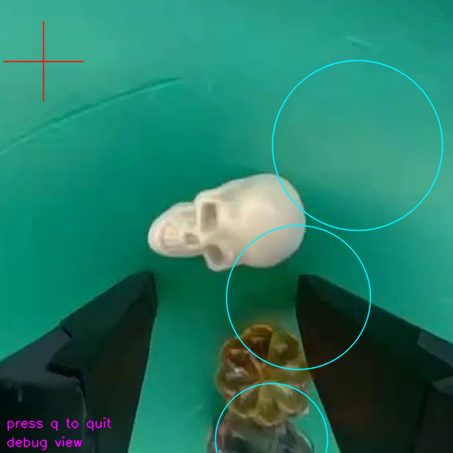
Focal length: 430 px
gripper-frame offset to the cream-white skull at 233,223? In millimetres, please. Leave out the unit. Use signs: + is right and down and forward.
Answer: [0, -21, -7]
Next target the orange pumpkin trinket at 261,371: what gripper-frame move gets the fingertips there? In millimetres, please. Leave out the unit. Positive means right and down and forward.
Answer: [8, 14, -13]
